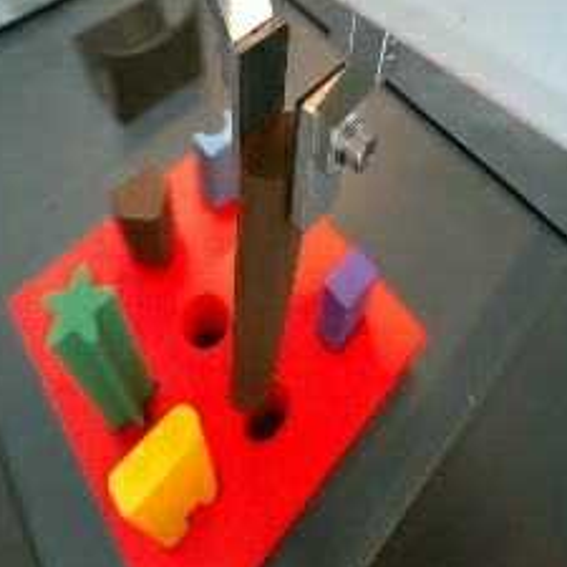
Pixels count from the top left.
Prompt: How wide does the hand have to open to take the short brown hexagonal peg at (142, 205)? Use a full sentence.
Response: To fit around the short brown hexagonal peg at (142, 205), the fingers should spread 1.4 in.

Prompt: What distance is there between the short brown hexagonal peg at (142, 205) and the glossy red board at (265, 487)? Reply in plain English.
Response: Straight-line distance, the short brown hexagonal peg at (142, 205) to the glossy red board at (265, 487): 6.5 in.

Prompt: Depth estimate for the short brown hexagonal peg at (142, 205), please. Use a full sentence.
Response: The short brown hexagonal peg at (142, 205) is at a depth of 11.1 in.

